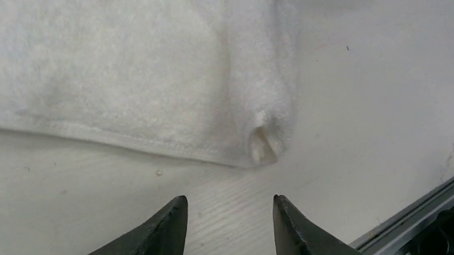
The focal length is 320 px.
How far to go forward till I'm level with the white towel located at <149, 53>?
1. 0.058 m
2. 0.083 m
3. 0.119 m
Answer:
3
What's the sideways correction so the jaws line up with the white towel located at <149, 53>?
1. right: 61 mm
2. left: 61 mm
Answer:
2
